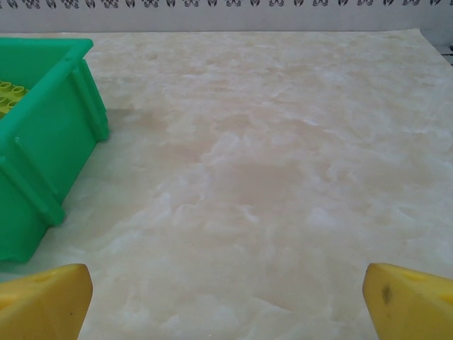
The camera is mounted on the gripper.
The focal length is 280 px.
* **the green container at (51, 132) ahead of fingertips along the gripper's axis:** 11.2cm.
* **sideways and up-down fingertip shift to the green container at (51, 132):** 11.9cm to the left, then 1.6cm up.
